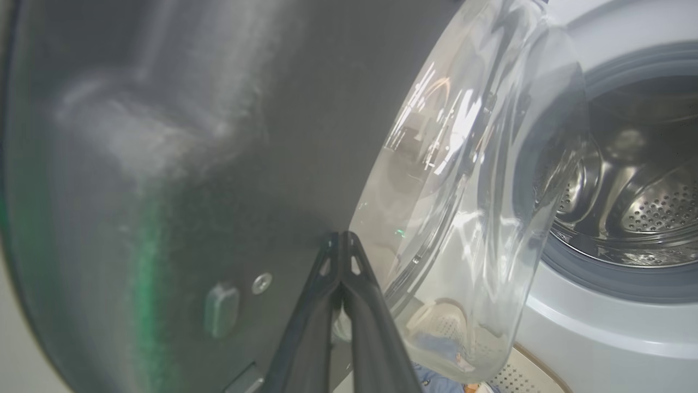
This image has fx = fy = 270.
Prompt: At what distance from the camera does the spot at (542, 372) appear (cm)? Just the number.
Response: 45.0

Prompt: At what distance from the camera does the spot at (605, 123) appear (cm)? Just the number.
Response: 33.2

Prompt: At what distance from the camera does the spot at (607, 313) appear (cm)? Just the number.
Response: 38.0

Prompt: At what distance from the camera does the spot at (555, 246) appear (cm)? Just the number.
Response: 40.9

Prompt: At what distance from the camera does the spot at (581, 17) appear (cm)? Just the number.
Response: 28.7

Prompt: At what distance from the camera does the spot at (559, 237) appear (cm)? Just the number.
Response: 40.6

